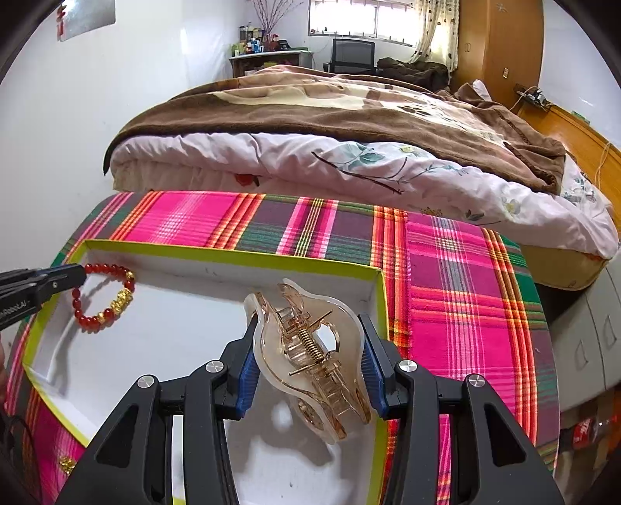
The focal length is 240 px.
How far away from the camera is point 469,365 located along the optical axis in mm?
126

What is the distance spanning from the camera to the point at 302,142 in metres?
0.454

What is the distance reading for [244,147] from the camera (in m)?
0.472

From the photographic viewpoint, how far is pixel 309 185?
470 mm

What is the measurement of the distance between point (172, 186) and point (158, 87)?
1.291 meters

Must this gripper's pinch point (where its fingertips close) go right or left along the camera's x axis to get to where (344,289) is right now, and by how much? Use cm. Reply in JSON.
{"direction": "right", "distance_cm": 2.1}

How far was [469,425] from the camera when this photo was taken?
4.5 centimetres

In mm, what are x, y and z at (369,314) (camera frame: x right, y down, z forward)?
(38, 33, 144)

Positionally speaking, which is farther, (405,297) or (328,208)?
(328,208)

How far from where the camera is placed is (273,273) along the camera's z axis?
0.152m

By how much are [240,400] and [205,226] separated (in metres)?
0.185

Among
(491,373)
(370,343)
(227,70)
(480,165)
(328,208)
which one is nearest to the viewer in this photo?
(370,343)

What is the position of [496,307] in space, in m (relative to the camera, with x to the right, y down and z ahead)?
(0.159, 0.040, 0.153)

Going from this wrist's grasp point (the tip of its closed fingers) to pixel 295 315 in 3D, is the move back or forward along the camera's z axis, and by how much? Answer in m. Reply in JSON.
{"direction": "back", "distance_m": 0.020}

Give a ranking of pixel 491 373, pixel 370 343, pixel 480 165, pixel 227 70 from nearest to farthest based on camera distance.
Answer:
pixel 370 343
pixel 491 373
pixel 480 165
pixel 227 70

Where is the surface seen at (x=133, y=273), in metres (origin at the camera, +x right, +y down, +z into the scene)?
(-0.153, 0.011, 0.168)

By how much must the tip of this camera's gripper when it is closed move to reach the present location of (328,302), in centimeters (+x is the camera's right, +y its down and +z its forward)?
(0.8, -1.8, -2.3)

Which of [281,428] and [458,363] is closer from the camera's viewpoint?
[281,428]

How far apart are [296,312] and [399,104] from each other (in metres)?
1.028

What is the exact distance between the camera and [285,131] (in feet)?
1.618

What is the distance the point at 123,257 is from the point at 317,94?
871 millimetres

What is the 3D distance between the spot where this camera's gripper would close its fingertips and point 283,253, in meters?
0.079

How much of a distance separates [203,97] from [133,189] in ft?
1.223

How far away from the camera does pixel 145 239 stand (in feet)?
0.676

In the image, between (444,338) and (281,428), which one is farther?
(444,338)

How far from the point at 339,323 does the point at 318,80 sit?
121.9 centimetres

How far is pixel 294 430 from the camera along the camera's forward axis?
107 millimetres
